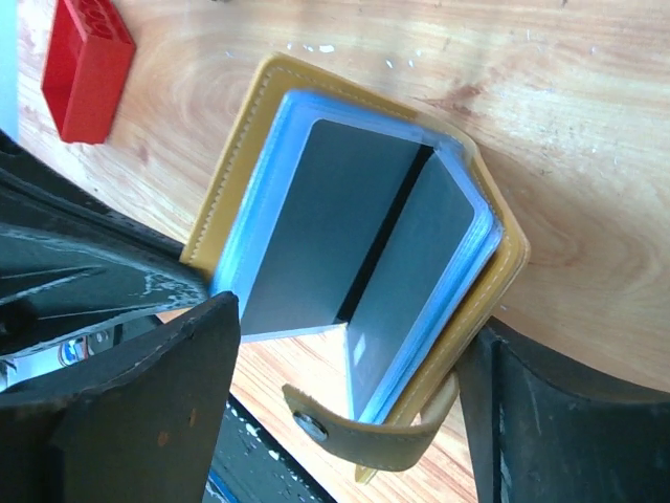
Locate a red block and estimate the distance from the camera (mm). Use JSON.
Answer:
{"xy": [85, 65], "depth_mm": 326}

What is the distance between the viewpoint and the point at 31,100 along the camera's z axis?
52.6 centimetres

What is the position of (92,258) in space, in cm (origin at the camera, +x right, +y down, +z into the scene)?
(-8.0, 0.2, 15.4)

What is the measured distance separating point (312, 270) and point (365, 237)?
2.3 centimetres

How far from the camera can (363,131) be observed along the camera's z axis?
0.13 metres

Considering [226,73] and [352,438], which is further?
[226,73]

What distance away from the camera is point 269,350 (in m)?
0.26

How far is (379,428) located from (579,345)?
75 mm

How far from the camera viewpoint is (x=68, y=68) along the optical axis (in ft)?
1.23

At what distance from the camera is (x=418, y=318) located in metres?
0.12

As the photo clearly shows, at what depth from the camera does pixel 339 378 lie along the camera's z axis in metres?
0.22

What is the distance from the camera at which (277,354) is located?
0.831 feet

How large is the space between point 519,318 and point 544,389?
9.0 centimetres

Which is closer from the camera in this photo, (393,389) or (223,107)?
(393,389)

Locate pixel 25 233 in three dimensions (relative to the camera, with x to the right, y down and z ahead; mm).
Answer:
(-94, -6, 142)

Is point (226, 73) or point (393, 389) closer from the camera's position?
point (393, 389)

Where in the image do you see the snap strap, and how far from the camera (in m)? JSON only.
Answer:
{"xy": [383, 440], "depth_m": 0.114}

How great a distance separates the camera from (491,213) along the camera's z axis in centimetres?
10.7

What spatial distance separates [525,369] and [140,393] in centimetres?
7.2
